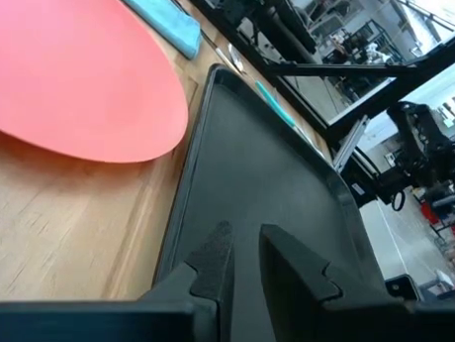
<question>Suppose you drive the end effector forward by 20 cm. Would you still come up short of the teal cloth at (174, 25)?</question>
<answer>yes</answer>
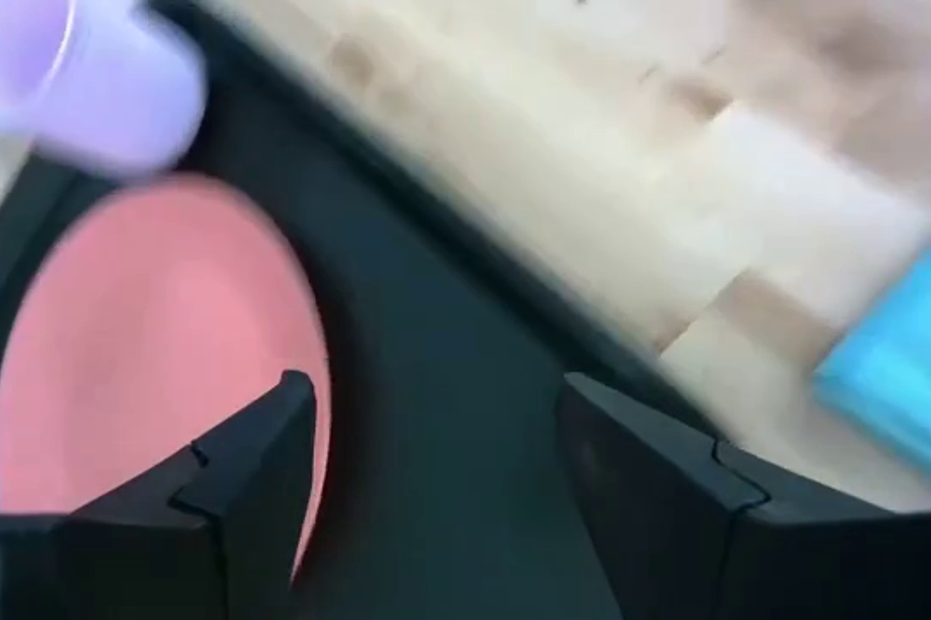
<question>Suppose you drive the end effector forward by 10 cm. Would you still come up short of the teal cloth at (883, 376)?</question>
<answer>no</answer>
